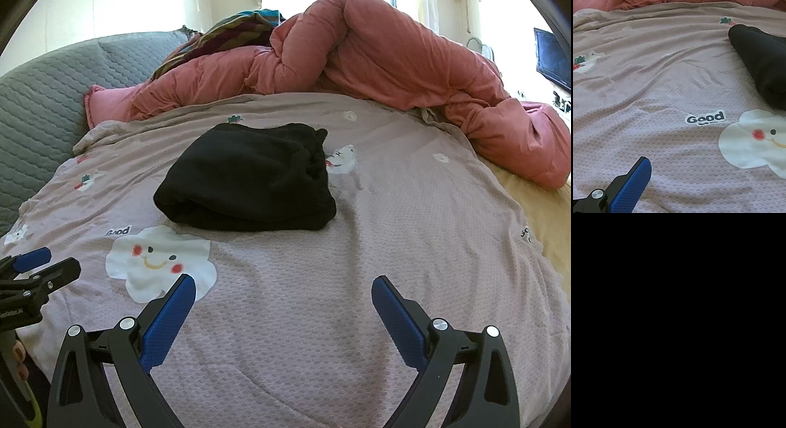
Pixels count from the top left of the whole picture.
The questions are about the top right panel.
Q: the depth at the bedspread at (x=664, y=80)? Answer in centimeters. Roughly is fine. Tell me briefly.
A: The camera is separated from the bedspread at (x=664, y=80) by 29 centimeters.
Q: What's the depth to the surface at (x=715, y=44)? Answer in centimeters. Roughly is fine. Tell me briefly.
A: The camera is separated from the surface at (x=715, y=44) by 36 centimeters.
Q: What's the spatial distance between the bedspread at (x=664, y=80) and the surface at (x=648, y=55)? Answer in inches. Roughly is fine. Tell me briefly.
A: The distance of the bedspread at (x=664, y=80) from the surface at (x=648, y=55) is about 4 inches.
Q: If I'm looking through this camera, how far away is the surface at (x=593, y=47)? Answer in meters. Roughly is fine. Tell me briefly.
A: Relative to the camera, the surface at (x=593, y=47) sits at a depth of 0.41 meters.
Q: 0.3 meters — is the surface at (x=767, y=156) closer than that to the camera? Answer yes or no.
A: Yes.
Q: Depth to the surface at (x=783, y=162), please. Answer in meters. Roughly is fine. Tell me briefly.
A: In this image, the depth of the surface at (x=783, y=162) is roughly 0.15 meters.
